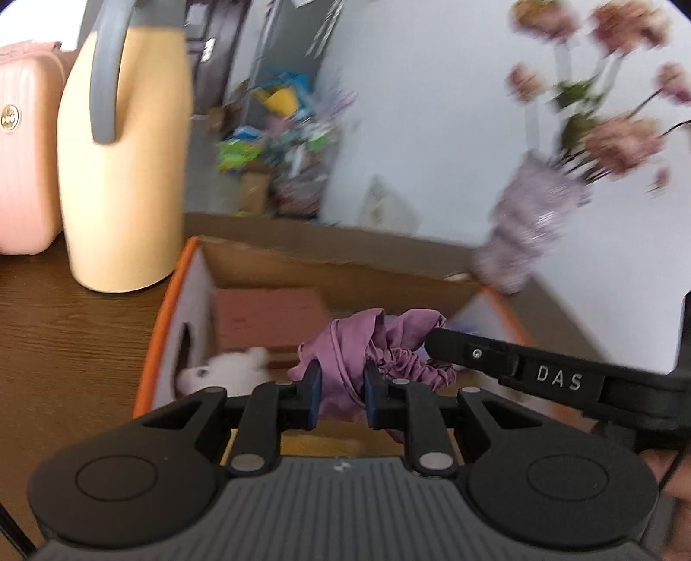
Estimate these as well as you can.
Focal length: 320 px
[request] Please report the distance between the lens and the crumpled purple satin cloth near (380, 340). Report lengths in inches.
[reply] 6.0 inches
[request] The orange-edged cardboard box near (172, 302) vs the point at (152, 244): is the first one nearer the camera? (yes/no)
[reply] Yes
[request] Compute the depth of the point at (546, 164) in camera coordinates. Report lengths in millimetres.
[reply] 394 millimetres
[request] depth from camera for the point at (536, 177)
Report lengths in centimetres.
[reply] 41.3 centimetres
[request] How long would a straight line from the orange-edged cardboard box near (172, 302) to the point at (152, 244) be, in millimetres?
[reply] 106 millimetres
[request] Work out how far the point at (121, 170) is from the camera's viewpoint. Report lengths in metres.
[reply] 0.197 metres
